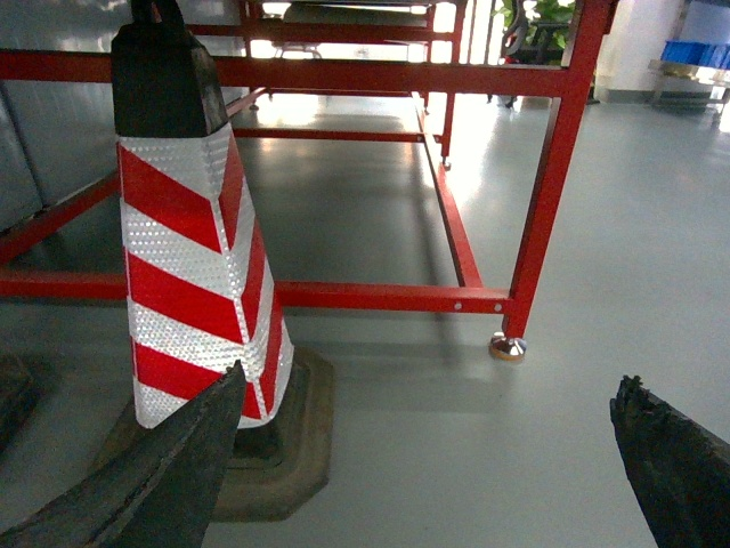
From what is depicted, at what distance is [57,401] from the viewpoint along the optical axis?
2.688 feet

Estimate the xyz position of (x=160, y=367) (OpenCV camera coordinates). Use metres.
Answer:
(-0.287, 0.113, 0.614)

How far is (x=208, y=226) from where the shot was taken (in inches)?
21.08

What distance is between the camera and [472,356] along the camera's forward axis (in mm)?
963

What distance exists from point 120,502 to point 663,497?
94mm

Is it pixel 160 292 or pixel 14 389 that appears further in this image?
pixel 14 389

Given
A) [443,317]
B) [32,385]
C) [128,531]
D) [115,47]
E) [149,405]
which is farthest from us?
[443,317]

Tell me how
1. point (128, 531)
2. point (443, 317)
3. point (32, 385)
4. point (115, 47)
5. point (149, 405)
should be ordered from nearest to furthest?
1. point (128, 531)
2. point (115, 47)
3. point (149, 405)
4. point (32, 385)
5. point (443, 317)

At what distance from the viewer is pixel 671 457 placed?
8.4 cm

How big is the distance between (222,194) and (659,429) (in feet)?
1.727

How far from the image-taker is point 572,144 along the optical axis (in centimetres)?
72.3

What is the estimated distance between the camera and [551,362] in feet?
3.116

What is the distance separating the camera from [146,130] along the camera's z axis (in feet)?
1.619

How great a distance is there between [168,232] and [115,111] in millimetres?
139

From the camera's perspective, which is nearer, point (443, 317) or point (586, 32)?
point (586, 32)

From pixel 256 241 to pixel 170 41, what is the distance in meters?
0.267

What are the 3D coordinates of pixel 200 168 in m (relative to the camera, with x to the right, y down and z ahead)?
(-0.194, -0.129, 0.510)

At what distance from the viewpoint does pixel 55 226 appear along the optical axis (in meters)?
1.171

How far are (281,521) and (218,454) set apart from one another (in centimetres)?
64.4

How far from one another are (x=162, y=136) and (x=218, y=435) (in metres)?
0.492

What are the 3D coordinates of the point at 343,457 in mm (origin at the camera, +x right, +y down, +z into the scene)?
(-48, 282, 739)

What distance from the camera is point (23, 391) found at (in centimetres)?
77.6

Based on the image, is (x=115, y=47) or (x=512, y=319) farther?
(x=512, y=319)
